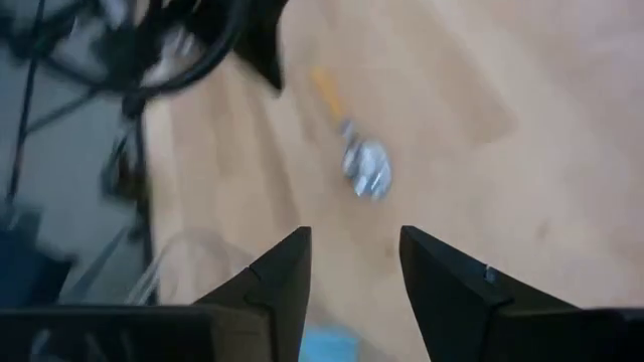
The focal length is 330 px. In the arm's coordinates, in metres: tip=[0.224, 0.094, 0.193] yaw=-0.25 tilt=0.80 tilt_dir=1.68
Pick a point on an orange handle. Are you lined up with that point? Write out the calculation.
Orange handle: pixel (323, 79)
Where the gripper would land if it went straight down: (414, 285)
Offset right in the picture ≈ -0.086 m
Offset up in the picture ≈ 0.246 m
Picture right, in the arm's axes = (cos(yaw), sin(yaw)) = (cos(-0.25), sin(-0.25)) = (0.969, -0.247)
Picture up, in the arm's axes = (-sin(yaw), cos(yaw)) = (0.247, 0.969)
Move = offset right × picture right + offset up × picture up = -0.086 × (0.969, -0.247) + 0.246 × (0.247, 0.969) = (-0.023, 0.260) m
Goal = tip + move = (0.224, 0.094) + (-0.023, 0.260) = (0.201, 0.354) m
Length of the move = √((-0.023)² + 0.260²) = 0.261 m
Lined up (within 0.02 m)? 0.261 ≥ 0.02, so no
